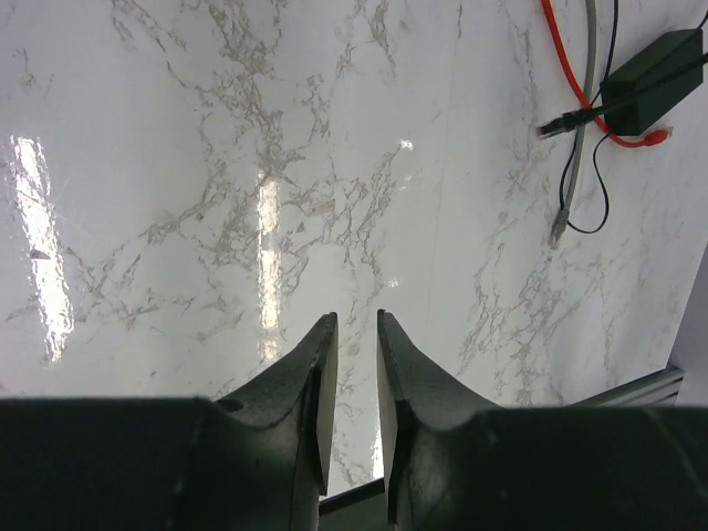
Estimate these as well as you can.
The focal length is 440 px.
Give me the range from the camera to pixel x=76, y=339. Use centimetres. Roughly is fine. Roughly 28 centimetres from the viewpoint.
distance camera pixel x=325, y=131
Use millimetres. Somewhere near 315 millimetres.
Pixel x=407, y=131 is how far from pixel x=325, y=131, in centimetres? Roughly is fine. Close to 7 centimetres.
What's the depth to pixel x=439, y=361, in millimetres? Approximately 452 millimetres.
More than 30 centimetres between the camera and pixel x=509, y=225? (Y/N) Y
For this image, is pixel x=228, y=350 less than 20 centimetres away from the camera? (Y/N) N
